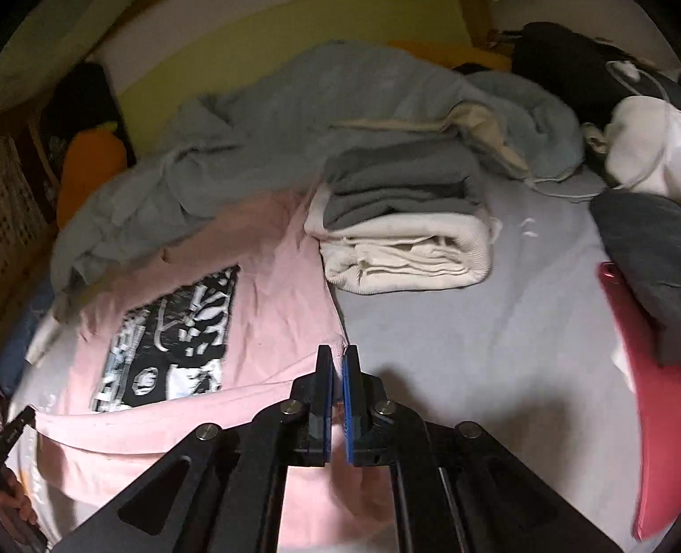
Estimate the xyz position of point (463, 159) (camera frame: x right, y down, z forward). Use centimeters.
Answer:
(10.2, -9.6, 19.5)

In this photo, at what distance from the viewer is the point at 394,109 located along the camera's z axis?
0.418 m

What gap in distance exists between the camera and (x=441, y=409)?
14.6 centimetres

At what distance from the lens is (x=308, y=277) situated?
26.7cm

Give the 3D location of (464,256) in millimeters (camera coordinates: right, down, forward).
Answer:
(102, -17, 207)

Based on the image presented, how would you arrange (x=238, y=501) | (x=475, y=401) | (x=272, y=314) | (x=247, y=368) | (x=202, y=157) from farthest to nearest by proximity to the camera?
(x=202, y=157), (x=272, y=314), (x=247, y=368), (x=475, y=401), (x=238, y=501)

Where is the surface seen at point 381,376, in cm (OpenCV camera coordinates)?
(2.8, 6.8, 17.7)

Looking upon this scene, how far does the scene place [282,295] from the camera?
26.2 centimetres

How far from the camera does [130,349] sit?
27.6cm

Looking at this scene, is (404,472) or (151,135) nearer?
(404,472)

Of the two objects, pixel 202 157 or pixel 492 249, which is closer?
pixel 492 249

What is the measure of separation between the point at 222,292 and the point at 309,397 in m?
0.251

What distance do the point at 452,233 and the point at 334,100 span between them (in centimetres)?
48.0

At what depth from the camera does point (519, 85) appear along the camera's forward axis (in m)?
0.340

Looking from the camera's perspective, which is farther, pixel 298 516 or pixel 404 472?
pixel 298 516

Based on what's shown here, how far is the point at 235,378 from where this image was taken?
0.669 ft

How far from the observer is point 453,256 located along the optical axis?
21.3cm

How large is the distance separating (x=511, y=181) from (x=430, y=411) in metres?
0.324

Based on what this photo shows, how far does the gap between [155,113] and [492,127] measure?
1.114 m

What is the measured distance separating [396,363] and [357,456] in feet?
0.401

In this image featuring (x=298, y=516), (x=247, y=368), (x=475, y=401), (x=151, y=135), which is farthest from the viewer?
(x=151, y=135)

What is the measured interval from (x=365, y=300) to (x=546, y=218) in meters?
0.215

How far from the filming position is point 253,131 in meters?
0.599
